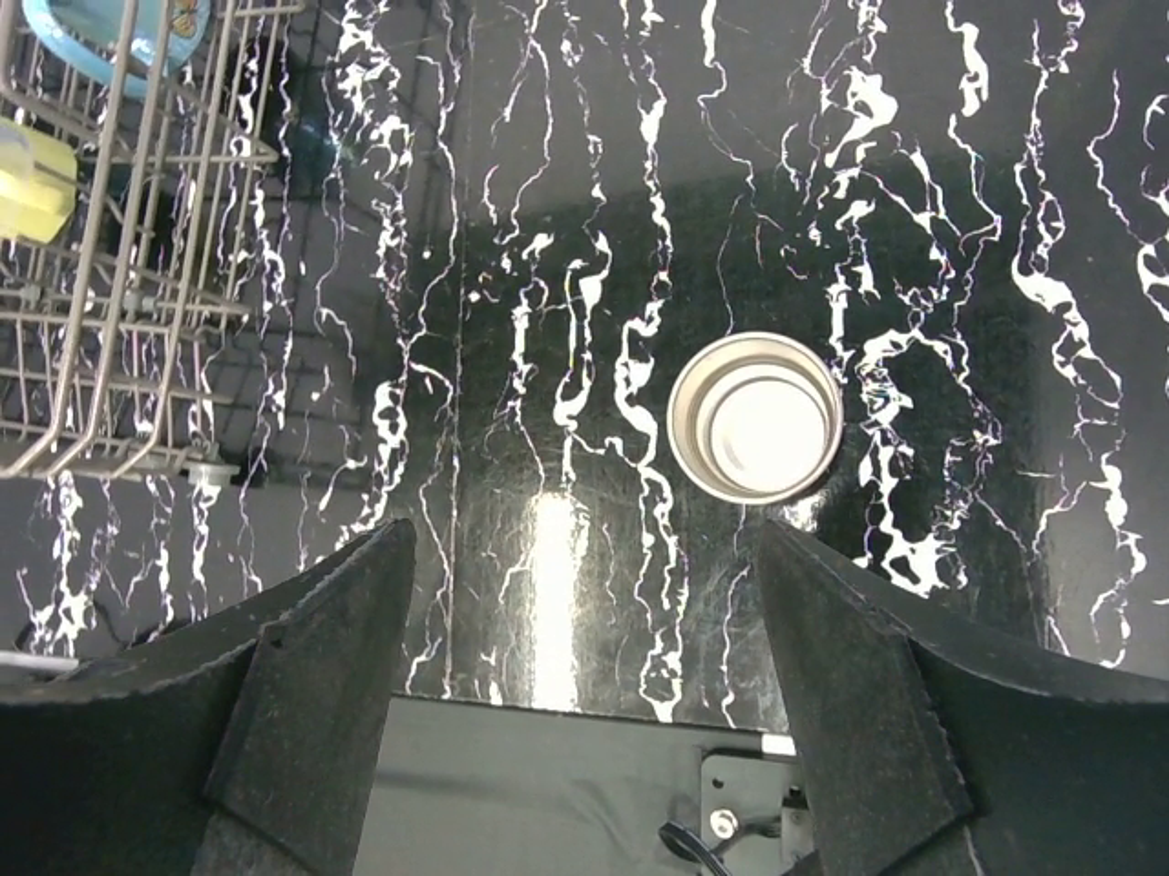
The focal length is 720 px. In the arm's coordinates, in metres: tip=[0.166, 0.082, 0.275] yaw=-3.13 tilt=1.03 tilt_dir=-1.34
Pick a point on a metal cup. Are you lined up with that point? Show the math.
Metal cup: pixel (753, 417)
Where the gripper would land if lowered straight down: (747, 533)
Error right in the image ≈ 0.006 m
Error up in the image ≈ 0.065 m
Image right, in the arm's axes = (cos(yaw), sin(yaw)) = (cos(-3.13), sin(-3.13)) = (-1.000, -0.012)
Image up, in the arm's axes = (-sin(yaw), cos(yaw)) = (0.012, -1.000)
Move = error right × image right + error up × image up = 0.006 × (-1.000, -0.012) + 0.065 × (0.012, -1.000) = (-0.005, -0.065) m
Target = tip + move = (0.166, 0.082) + (-0.005, -0.065) = (0.161, 0.017) m
Distance to move = √((-0.005)² + (-0.065)²) = 0.065 m
Lined up (within 0.02 m)? 0.065 ≥ 0.02, so no
